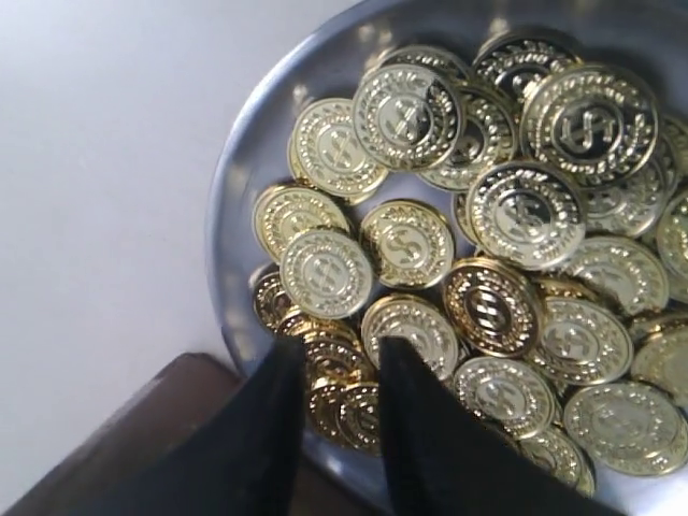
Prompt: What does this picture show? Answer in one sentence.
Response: A dark gripper is held over a round, shiny metal dish filled with gold-coloured coins on a pale surface.

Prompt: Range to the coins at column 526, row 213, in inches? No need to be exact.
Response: Roughly 6 inches.

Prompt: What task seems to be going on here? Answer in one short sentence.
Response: The gripper seems to be reaching to pick up coins from a dish.

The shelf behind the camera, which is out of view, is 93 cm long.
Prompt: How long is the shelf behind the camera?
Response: 93 cm

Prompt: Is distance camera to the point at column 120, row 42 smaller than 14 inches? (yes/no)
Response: Yes.

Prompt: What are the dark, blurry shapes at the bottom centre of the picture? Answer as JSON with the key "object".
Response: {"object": "gripper fingers"}

